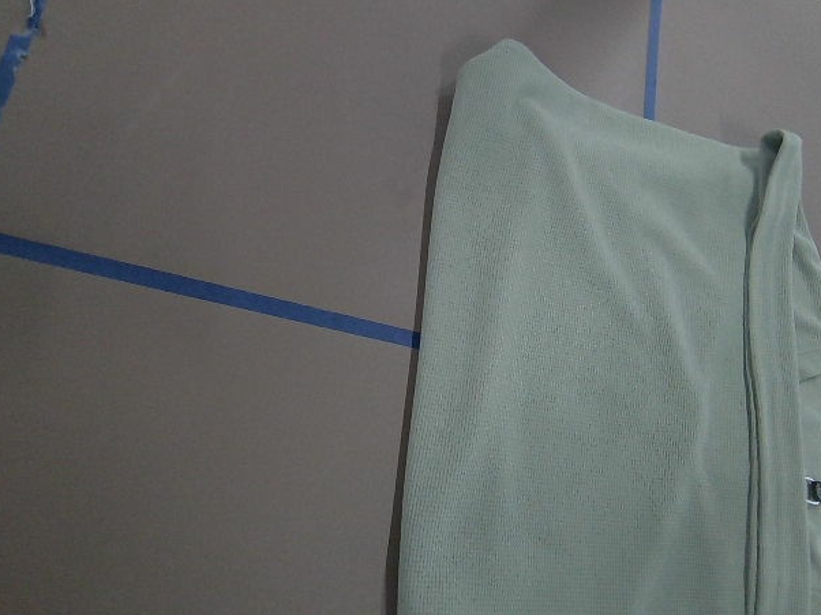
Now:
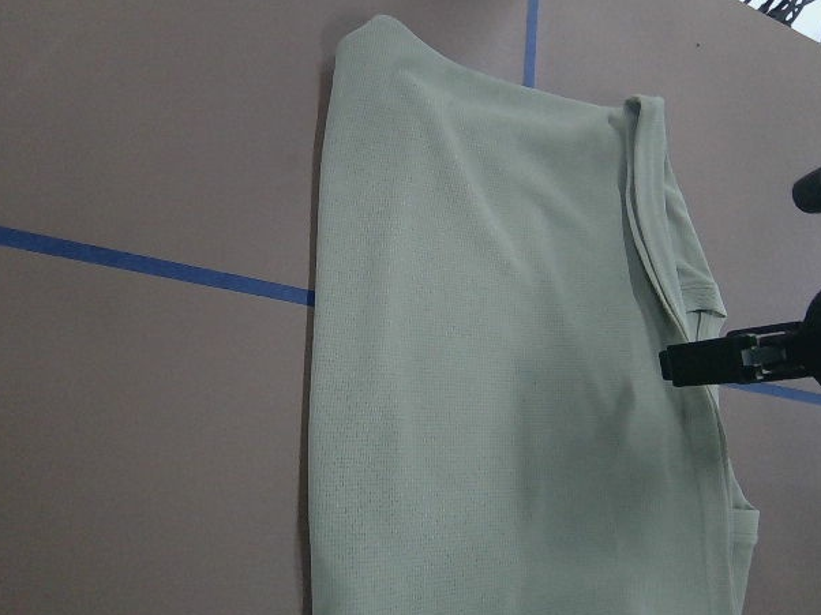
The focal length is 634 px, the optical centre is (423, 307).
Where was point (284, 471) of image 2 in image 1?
[378, 513]
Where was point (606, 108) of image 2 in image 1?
[737, 148]
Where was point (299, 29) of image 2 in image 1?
[423, 52]
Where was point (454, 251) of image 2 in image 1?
[568, 291]
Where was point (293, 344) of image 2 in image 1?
[396, 379]
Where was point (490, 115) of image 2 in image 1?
[613, 148]
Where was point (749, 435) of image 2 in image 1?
out of view
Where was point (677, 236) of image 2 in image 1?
[808, 289]
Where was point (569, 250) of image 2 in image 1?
[690, 297]
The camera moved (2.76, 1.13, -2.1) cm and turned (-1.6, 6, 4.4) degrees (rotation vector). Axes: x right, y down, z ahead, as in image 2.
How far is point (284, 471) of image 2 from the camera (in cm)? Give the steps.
Match in image 1: (378, 513)
Lens distortion: small
Without the rotation = (378, 513) rotated by (1.6, -6, -4.4) degrees = (327, 501)
Shift in x = 327 - 284 = 43 px
Pixels from centre = 327 - 423 = -96 px
Depth = (focal length * move right - pixels from centre * move ahead) / shift = (634 * 2.76 - (-96) * (-2.1)) / 43 = (1749.84 - 201.6) / 43 = 1548.24 / 43 = 36.0 cm
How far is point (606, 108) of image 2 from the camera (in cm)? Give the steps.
Match in image 1: (737, 148)
Lens distortion: small
Without the rotation = (737, 148) rotated by (1.6, -6, -4.4) degrees = (647, 116)
Shift in x = 647 - 606 = 41 px
Pixels from centre = 647 - 423 = 224 px
Depth = (focal length * move right - pixels from centre * move ahead) / shift = (634 * 2.76 - 224 * (-2.1)) / 41 = (1749.84 - (-470.4)) / 41 = 2220.24 / 41 = 54.2 cm
